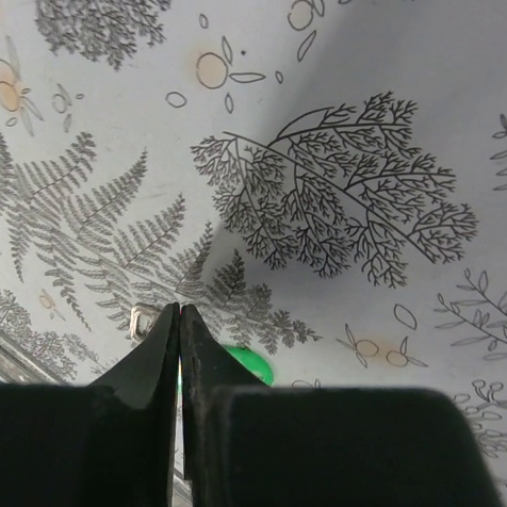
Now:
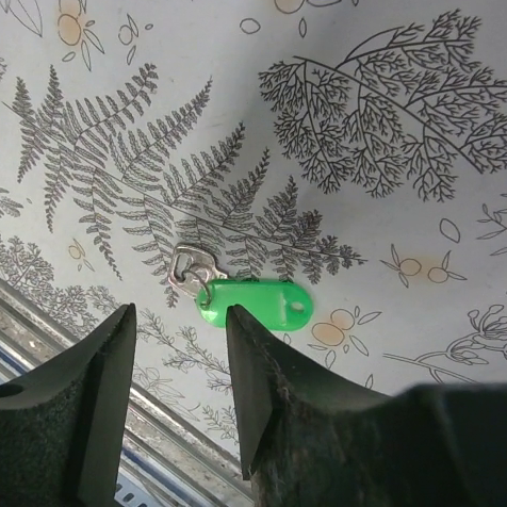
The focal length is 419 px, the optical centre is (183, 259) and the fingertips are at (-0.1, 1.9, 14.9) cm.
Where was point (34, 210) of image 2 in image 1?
[4, 260]
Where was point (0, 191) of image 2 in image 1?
out of view
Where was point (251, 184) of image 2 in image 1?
[198, 255]
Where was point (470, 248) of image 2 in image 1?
[428, 336]
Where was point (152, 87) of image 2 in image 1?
[92, 155]
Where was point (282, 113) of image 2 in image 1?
[219, 188]
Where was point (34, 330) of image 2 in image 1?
[22, 366]
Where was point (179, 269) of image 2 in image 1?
[141, 327]
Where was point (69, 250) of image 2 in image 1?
[40, 300]
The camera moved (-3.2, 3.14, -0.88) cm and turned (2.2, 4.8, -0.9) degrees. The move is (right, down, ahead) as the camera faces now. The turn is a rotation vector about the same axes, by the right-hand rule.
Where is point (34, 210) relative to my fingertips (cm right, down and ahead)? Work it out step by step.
In image 1: (4, 260)
Lens distortion: small
With the camera's turn undone = (4, 260) rotated by (-2.2, -4.8, 0.9) degrees = (-39, 273)
Disparity in x = -39 - 34 = -73 px
Pixels from centre = -39 - 183 = -222 px
Depth = (focal length * move right - pixels from centre * move ahead) / disparity = (419 * (-3.2) - (-222) * (-0.88)) / (-73) = (-1340.8 - 195.36) / (-73) = -1536.16 / (-73) = 21.0 cm
Right of the camera = (x - centre x) * depth / focal length = (34 - 183) * 21.0 / 419 = -7.5 cm
Down from the camera = (y - centre y) * depth / focal length = (210 - 259) * 21.0 / 419 = -2.5 cm
Offset = (right, down, depth) - fingertips = (-7.5, -2.5, 21.0) - (-0.1, 1.9, 14.9) = (-7.4, -4.4, 6.1) cm
Is that point where the fingertips would close? no
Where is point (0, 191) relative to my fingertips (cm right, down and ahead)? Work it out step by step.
In image 1: out of view, so can't triangulate
Depth by eye ~ 21.1 cm
Right of the camera = (x - centre x) * depth / focal length = (0 - 183) * 21.1 / 419 = -9.2 cm
Down from the camera = (y - centre y) * depth / focal length = (191 - 259) * 21.1 / 419 = -3.4 cm
Offset = (right, down, depth) - fingertips = (-9.2, -3.4, 21.1) - (-0.1, 1.9, 14.9) = (-9.1, -5.3, 6.2) cm
Is that point where the fingertips would close? no
